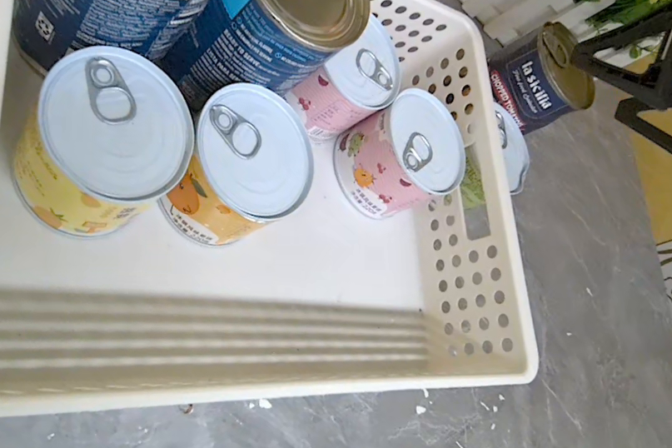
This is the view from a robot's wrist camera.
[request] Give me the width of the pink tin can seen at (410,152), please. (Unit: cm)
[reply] 6.5
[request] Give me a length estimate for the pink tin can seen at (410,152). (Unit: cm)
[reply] 9.6
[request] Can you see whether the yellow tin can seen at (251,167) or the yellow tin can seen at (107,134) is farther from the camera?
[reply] yellow tin can seen at (251,167)
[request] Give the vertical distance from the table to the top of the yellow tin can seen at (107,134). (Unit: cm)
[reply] 6.3
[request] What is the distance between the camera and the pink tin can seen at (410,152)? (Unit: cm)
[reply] 38.6
